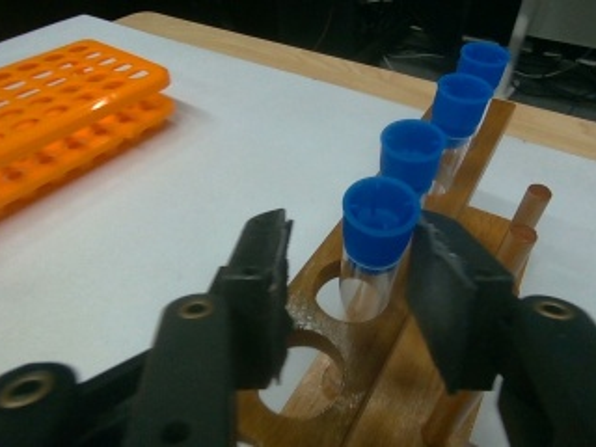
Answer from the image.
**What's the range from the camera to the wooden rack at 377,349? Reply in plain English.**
The z-distance from the camera to the wooden rack at 377,349 is 11 centimetres.

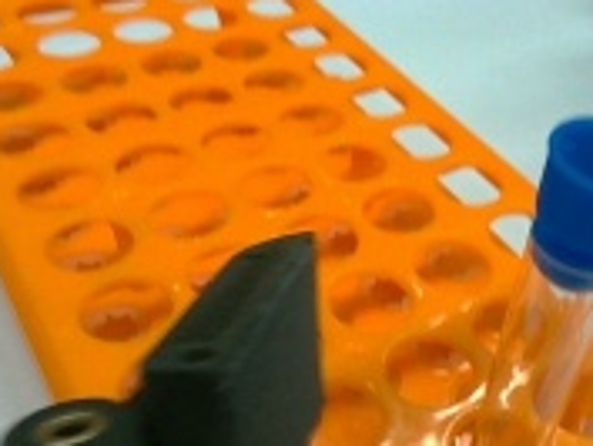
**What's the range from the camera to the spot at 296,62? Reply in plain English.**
The z-distance from the camera to the spot at 296,62 is 24 centimetres.

